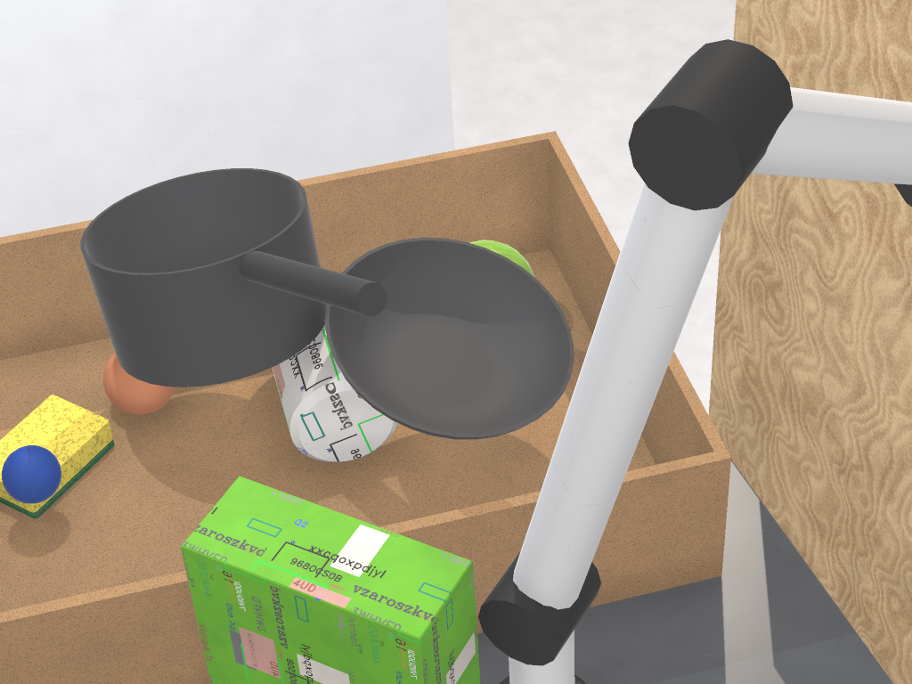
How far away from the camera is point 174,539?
4.326ft

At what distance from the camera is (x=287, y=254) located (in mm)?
1278

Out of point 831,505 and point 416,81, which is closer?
point 831,505

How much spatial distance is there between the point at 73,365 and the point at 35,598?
24.9 centimetres

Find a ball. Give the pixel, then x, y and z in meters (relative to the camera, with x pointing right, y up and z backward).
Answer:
[31,474], at (-0.307, -0.096, -1.285)

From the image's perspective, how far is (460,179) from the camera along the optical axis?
1.48m

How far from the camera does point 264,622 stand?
41.40 inches

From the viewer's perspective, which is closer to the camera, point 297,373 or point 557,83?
point 297,373

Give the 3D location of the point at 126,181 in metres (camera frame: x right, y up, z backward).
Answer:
(-0.326, 0.159, -1.756)

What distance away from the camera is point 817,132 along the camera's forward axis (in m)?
0.81

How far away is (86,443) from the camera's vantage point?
1362mm

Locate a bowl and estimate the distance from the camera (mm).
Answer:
(453,340), 1369 mm

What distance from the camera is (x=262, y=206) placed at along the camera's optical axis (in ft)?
4.56

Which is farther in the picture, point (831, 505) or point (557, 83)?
point (557, 83)

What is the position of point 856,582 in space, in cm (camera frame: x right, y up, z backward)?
(37.7, -22.7, -167.4)

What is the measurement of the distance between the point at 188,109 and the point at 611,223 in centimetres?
141.3

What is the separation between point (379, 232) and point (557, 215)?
15.0cm

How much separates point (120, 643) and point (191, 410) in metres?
0.30

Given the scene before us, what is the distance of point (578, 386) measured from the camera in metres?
0.93
